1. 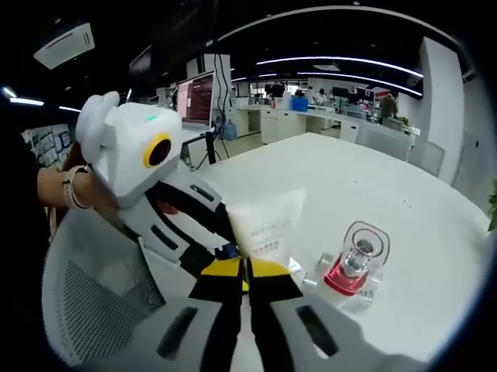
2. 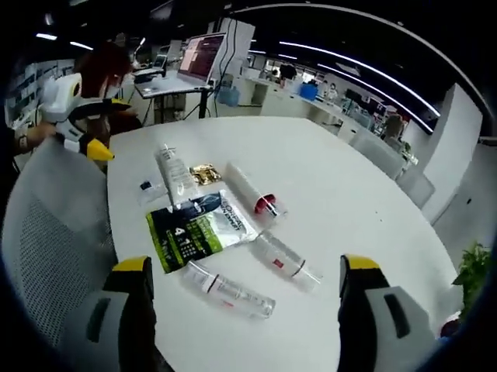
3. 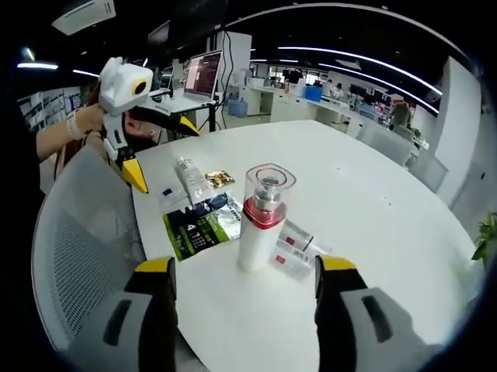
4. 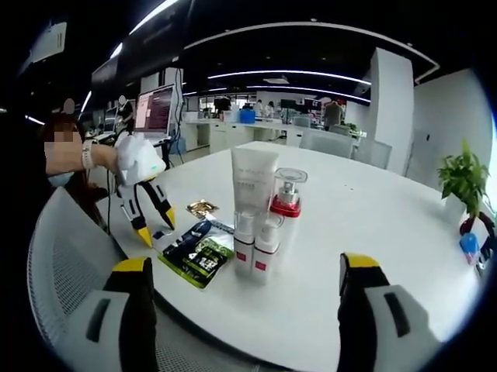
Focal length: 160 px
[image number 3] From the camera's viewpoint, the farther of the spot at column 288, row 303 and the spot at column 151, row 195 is the spot at column 151, row 195.
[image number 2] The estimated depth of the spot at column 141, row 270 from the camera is 7.5 cm.
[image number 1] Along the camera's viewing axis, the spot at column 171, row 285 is 21.5 cm out.
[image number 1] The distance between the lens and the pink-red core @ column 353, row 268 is 9.1 cm.
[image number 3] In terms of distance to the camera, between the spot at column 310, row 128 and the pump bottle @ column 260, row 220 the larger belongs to the spot at column 310, row 128.
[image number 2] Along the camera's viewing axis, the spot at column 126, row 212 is 23.0 cm out.
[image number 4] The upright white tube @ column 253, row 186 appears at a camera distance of 20.2 cm.
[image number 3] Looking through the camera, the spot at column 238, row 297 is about 19.1 cm away.
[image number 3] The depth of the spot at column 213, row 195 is 34.8 cm.
